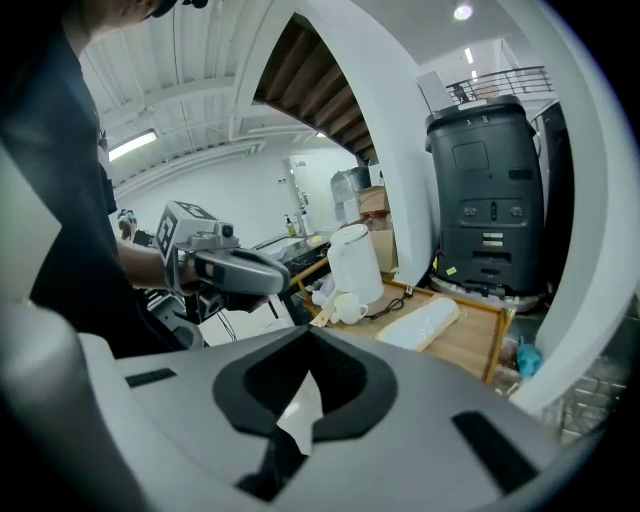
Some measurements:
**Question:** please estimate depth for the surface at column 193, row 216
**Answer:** approximately 0.16 m

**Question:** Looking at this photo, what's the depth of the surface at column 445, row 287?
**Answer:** approximately 0.72 m

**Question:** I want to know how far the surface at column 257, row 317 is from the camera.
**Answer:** approximately 1.70 m

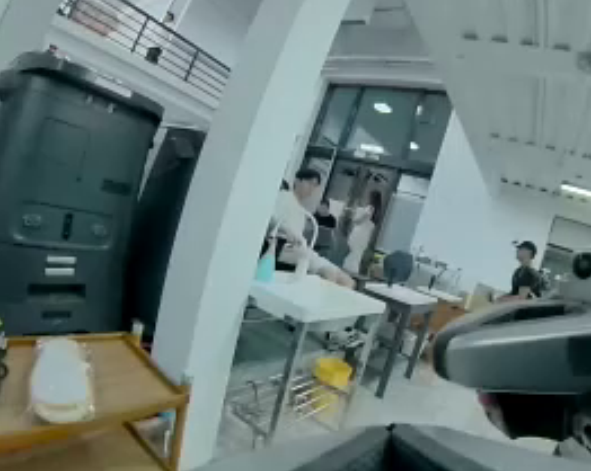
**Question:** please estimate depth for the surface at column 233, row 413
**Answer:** approximately 1.53 m

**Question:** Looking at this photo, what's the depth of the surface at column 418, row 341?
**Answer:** approximately 2.68 m

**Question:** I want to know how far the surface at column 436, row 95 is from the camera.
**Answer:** approximately 5.85 m

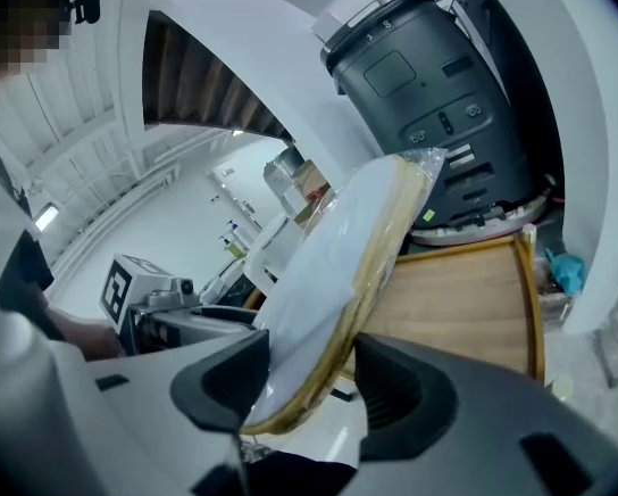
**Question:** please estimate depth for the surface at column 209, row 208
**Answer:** approximately 2.87 m

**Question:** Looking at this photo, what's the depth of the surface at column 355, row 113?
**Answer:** approximately 0.88 m

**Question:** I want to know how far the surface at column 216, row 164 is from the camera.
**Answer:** approximately 3.03 m

